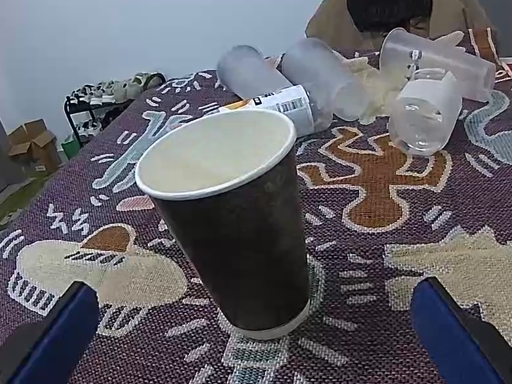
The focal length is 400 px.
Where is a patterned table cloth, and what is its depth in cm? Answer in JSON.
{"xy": [477, 273], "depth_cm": 24.0}
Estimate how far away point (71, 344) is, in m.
0.09
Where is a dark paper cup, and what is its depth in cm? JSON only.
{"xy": [233, 224], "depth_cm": 18.5}
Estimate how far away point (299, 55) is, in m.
0.56
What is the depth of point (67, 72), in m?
2.27
